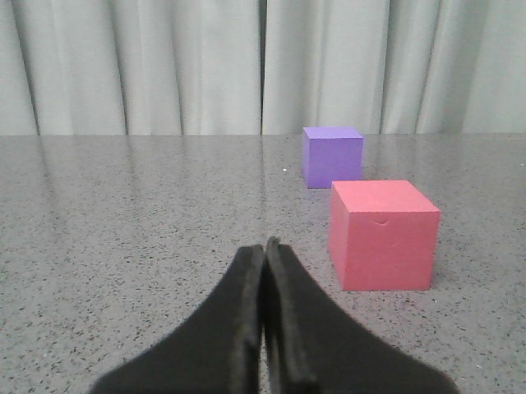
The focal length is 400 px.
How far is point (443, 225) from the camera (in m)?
0.378
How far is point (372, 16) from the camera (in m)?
0.648
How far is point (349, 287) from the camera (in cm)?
28.0
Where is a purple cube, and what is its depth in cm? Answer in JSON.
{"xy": [333, 149], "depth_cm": 45.4}
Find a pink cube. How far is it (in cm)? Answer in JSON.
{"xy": [384, 222], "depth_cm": 26.4}
